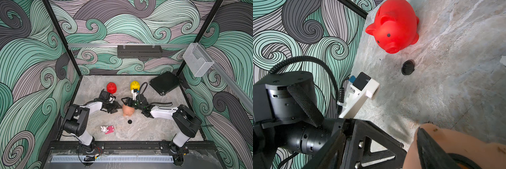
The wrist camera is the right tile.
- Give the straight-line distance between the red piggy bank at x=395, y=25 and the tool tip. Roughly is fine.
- 0.20 m.
